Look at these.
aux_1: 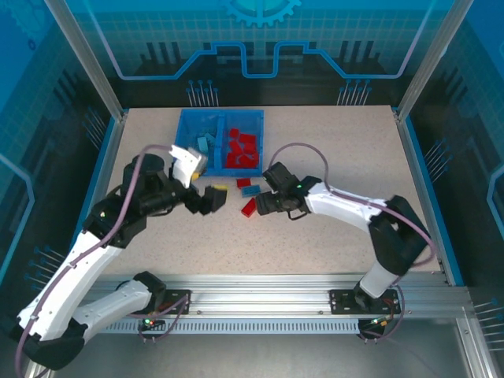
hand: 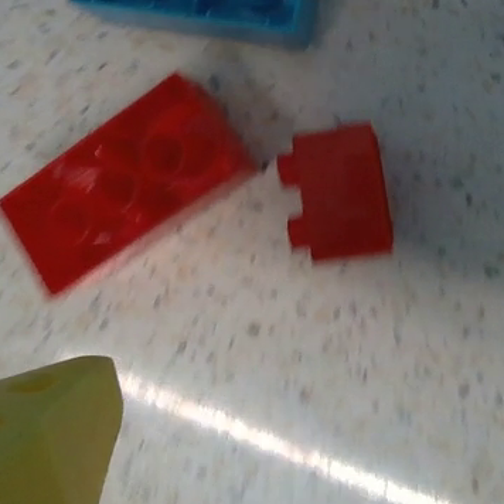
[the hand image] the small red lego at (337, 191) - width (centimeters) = 2.1
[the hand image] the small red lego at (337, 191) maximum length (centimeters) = 3.1
